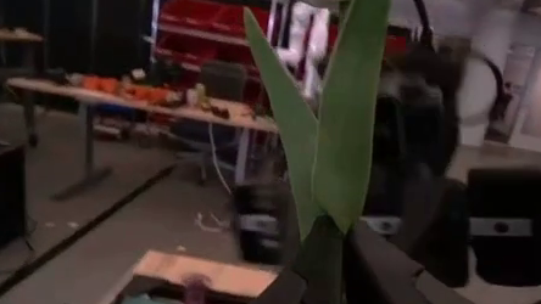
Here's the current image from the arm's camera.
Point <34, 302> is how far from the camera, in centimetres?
189.6 cm
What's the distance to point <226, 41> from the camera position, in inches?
156.6 in
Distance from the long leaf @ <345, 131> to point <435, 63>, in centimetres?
19.2 cm
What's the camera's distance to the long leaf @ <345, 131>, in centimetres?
10.8 cm
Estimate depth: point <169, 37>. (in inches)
161.2 in
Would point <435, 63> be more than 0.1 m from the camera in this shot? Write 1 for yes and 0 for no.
1
